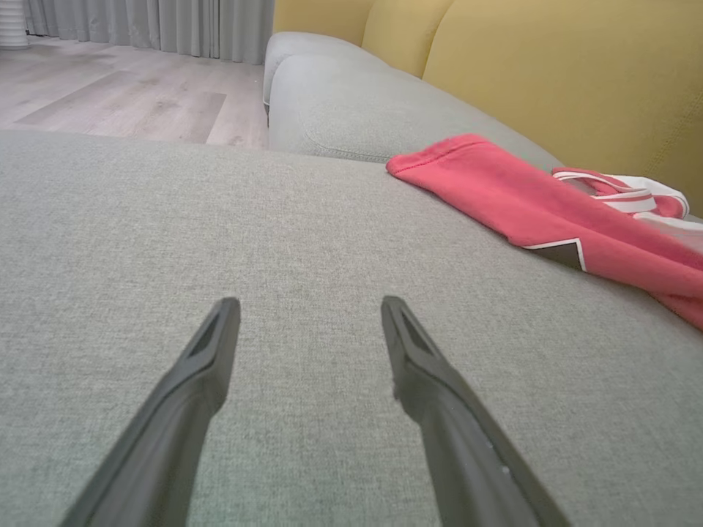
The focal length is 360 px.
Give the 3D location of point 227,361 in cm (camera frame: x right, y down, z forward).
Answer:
(-3.1, 2.4, 8.5)

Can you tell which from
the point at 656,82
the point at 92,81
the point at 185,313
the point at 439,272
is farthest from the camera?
the point at 92,81

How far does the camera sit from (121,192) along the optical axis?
0.794ft

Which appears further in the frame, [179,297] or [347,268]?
[347,268]

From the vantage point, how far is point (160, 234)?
0.209 m

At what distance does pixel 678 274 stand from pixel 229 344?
29.6 centimetres

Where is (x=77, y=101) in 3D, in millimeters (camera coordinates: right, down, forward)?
(-1255, -755, 1510)

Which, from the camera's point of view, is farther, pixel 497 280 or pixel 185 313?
pixel 497 280

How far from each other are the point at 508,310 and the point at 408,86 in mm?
902

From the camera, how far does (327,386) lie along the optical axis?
0.507ft

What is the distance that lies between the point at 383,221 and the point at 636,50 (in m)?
0.744

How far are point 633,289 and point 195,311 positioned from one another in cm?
29.6

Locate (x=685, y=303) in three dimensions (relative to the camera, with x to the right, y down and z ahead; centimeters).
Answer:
(22.4, 2.7, 25.7)

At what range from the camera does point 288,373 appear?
0.508ft

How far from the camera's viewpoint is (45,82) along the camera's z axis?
165.7 centimetres

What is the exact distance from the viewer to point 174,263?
0.191 meters

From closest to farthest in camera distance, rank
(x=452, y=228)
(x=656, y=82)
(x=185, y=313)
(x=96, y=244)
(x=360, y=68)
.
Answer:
(x=185, y=313) → (x=96, y=244) → (x=452, y=228) → (x=656, y=82) → (x=360, y=68)

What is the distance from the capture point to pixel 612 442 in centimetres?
16.9

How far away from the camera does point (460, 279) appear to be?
23.4 cm

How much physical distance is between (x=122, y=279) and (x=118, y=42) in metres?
3.793

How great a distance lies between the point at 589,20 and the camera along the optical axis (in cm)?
81.0

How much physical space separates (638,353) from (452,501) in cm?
21.3

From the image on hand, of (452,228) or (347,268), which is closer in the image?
(347,268)
